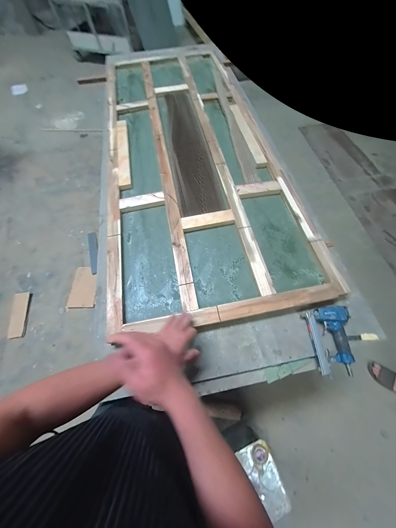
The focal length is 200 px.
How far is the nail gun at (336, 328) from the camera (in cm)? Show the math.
Edge pixels: (328, 305), (328, 375)
Actual span ~ 22.0 cm
Apparent span = 375 - 305 = 70 px
Depth = focal length * actual span / apparent span = 200 * 22.0 / 70 = 62.9 cm
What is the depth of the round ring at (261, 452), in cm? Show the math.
Edge pixels: (260, 439), (260, 465)
Actual span ~ 10.8 cm
Apparent span = 465 - 439 = 26 px
Depth = focal length * actual span / apparent span = 200 * 10.8 / 26 = 83.1 cm
